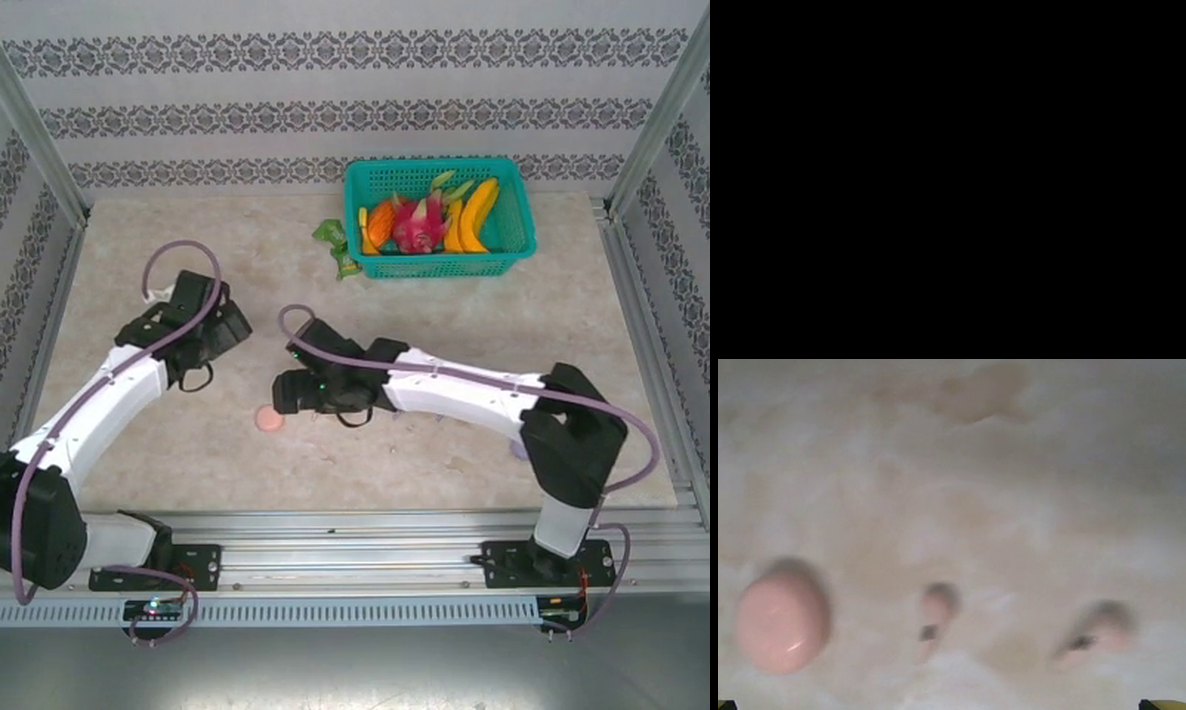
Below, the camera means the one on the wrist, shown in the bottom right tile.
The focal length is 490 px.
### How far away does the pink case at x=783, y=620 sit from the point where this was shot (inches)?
About 9.1 in.

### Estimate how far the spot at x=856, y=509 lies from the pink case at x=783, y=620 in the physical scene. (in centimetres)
About 6.4 cm.

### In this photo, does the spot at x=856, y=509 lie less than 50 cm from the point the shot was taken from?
Yes.

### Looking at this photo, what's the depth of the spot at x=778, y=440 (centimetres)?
About 25.7 cm.

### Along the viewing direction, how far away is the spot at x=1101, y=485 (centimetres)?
About 19.8 cm.

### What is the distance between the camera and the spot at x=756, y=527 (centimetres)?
About 26.1 cm.

